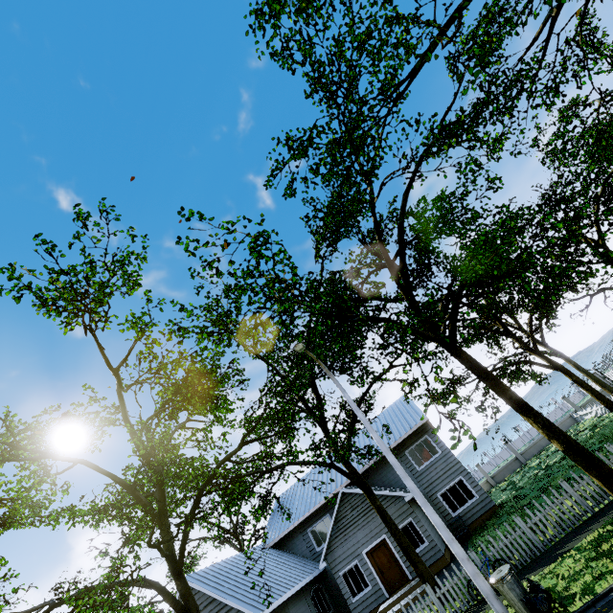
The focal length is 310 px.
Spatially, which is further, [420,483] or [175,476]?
[420,483]

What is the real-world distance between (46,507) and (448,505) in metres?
22.8

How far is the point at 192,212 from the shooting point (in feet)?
21.0

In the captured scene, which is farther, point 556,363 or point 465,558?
point 556,363

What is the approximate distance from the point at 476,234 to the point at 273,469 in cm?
1376

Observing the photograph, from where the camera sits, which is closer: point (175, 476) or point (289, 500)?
point (175, 476)

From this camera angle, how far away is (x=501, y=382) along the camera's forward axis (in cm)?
1009

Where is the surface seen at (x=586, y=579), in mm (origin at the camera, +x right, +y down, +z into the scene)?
(6773, 6611, 7410)

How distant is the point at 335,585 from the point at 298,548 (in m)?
3.23

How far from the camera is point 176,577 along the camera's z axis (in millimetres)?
11891

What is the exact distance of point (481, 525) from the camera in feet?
60.2

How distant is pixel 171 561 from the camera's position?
12.2m

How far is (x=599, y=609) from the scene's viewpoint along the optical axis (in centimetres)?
639

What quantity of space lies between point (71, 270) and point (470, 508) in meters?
23.7

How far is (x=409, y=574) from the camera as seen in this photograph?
53.9 ft

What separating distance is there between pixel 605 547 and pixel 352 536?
1366cm

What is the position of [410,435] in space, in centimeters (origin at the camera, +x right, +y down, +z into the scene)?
(740, 917, 2183)

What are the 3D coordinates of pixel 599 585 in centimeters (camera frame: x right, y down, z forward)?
(666, 636, 698)

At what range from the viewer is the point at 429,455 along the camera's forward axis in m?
20.9

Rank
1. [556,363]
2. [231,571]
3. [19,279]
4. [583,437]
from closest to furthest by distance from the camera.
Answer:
[19,279]
[556,363]
[231,571]
[583,437]

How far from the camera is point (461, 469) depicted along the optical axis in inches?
780

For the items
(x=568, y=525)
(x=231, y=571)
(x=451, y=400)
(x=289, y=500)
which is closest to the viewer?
(x=451, y=400)

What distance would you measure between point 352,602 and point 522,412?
1562cm
